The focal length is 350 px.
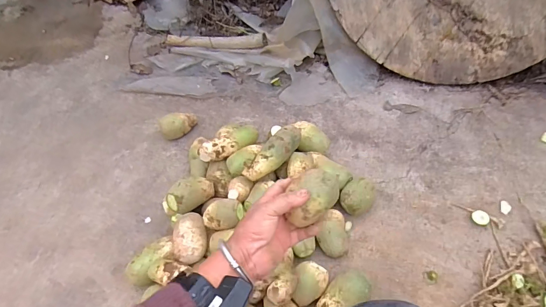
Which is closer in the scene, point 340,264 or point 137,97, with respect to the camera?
point 340,264

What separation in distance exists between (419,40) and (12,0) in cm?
152.4

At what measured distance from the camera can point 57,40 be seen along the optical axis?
4.031 ft

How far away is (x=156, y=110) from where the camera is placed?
3.391 feet

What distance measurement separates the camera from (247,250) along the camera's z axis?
0.379m

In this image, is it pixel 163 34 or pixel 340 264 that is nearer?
pixel 340 264

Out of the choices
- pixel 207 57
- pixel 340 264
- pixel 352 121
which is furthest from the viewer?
pixel 207 57

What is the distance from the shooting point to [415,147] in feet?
2.980

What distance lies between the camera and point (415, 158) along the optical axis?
89.2 centimetres

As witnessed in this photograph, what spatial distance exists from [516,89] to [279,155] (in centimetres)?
72.9

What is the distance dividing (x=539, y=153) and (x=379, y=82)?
17.30 inches

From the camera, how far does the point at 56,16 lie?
1.313 metres

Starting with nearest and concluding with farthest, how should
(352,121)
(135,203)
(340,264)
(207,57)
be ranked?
(340,264)
(135,203)
(352,121)
(207,57)

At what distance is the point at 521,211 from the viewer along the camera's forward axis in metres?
0.790

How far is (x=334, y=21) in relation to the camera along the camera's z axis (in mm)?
1009

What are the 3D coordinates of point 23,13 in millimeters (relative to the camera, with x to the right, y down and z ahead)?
(-950, -532, 1333)

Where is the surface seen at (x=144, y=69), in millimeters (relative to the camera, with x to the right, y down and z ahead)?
(-413, -268, 1121)

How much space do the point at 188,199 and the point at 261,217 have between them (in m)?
0.397

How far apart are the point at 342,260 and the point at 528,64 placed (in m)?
0.754

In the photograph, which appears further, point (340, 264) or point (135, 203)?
point (135, 203)

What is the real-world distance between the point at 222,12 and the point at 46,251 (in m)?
0.837

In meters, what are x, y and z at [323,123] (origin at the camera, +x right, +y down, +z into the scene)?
(0.142, -0.083, 0.975)

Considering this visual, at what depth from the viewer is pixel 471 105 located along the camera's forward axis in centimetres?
96.9
